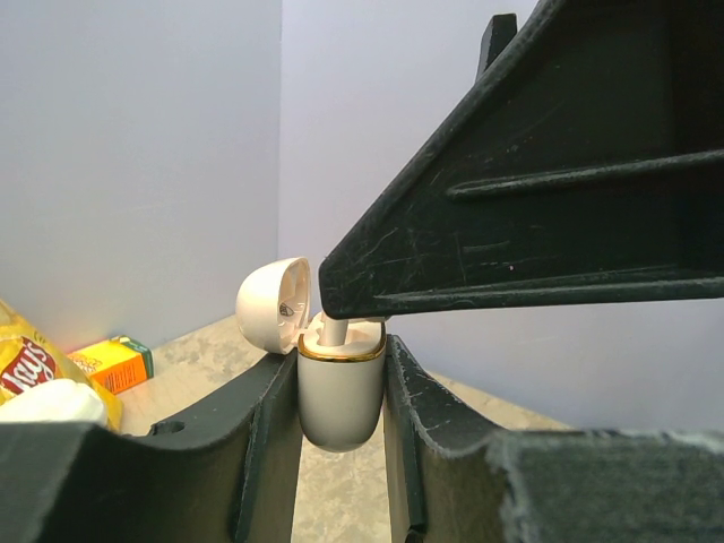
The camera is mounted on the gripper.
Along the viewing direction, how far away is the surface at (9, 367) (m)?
0.422 m
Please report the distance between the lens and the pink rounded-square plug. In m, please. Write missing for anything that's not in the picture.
missing
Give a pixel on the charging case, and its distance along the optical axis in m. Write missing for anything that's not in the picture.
(339, 390), 0.106 m
